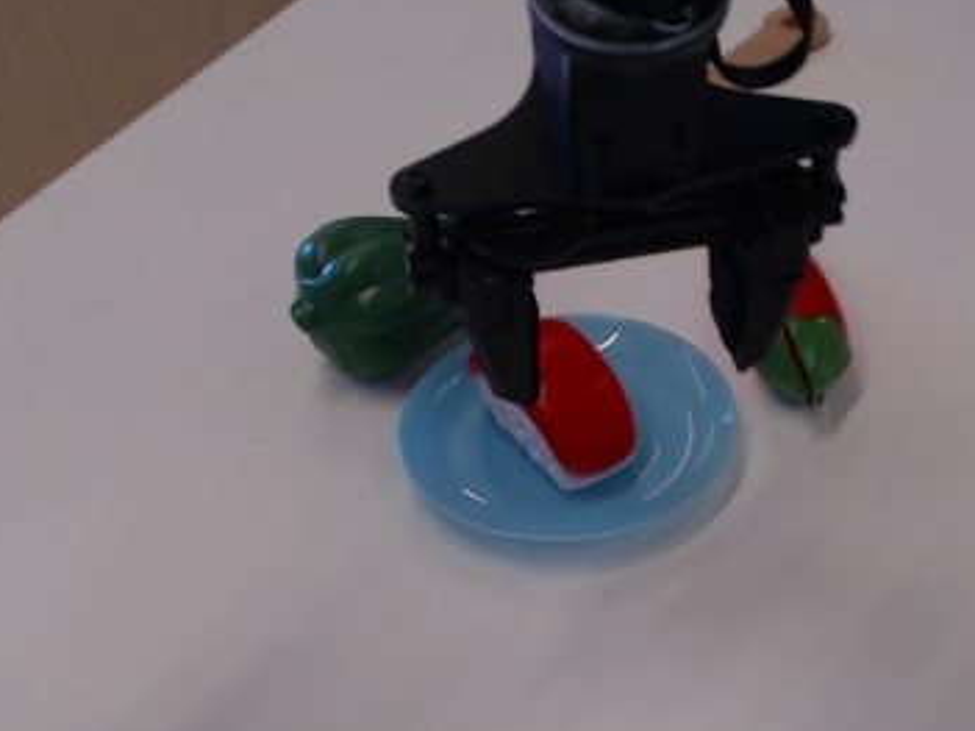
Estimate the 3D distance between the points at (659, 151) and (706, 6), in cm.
3.5
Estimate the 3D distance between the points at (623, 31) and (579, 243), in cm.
6.5
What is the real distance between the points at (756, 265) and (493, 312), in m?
0.061
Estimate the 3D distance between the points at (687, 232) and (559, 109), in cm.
4.4
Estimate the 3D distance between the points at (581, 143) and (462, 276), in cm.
4.3
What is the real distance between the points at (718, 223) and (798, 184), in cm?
2.0
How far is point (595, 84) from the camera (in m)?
0.332
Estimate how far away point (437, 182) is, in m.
0.359
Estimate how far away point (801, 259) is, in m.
0.386
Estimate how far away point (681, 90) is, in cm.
33.9
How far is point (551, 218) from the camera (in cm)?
37.9
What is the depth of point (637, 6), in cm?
31.5
